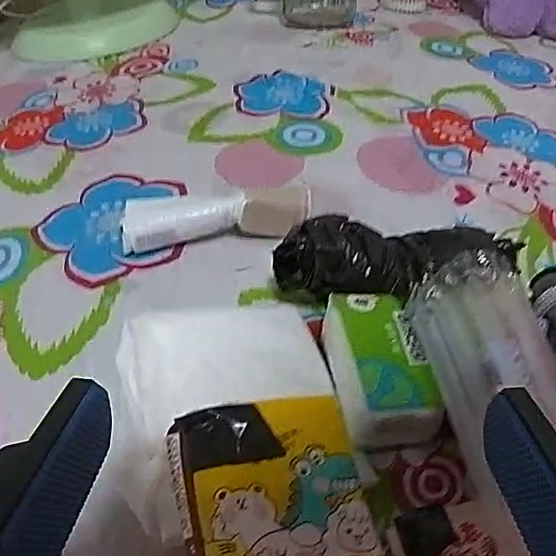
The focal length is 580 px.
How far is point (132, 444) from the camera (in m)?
0.189
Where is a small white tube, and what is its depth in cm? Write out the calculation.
Location: (181, 218)
Endpoints: (122, 227), (237, 219)
Size in pixels = √((237 - 122)² + (227 - 219)²) = 115 px
Actual size ≈ 5.6 cm
Distance from the camera = focal length × actual size / size in pixels = 580 × 5.6 / 115 = 28.2 cm
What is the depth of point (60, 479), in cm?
8.8
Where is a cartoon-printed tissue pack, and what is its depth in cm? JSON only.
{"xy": [279, 532], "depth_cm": 13.8}
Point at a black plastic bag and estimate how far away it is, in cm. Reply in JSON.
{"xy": [332, 252], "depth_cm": 21.6}
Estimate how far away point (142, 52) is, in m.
0.495
